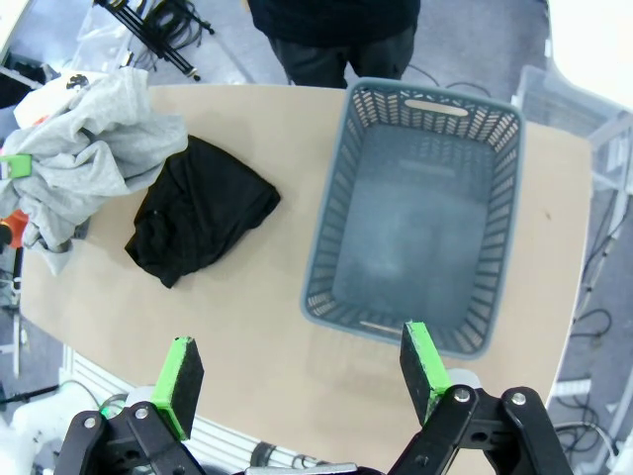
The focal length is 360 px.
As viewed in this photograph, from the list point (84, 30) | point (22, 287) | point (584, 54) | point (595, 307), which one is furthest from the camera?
point (84, 30)

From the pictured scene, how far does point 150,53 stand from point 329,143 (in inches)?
71.77

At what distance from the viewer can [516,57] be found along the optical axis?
1.28 m

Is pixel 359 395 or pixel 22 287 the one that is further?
pixel 22 287

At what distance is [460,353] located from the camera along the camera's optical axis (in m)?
0.37

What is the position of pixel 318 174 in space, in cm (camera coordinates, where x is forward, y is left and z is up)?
(54.6, -0.3, 11.3)

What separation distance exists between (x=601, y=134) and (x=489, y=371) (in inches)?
29.83

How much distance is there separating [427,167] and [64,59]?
2865 millimetres

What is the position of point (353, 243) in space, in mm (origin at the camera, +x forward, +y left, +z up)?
(523, -53, 6)

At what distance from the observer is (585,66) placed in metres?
0.44

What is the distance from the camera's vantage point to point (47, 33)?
6.873 feet

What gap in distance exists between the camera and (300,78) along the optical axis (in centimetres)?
83.8

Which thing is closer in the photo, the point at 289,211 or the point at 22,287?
the point at 289,211

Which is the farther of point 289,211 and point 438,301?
point 289,211

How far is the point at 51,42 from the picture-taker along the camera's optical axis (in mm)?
2054

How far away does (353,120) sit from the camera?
44.6 cm

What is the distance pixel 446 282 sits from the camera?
1.602 feet

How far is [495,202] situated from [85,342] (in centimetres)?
82.1

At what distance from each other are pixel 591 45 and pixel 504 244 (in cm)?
48.0

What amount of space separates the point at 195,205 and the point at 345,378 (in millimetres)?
358

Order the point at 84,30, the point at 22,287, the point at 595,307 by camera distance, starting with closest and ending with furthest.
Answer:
1. the point at 22,287
2. the point at 595,307
3. the point at 84,30

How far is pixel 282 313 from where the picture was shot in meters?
0.55

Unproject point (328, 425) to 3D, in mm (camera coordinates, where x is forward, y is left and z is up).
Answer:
(523, -19, -279)
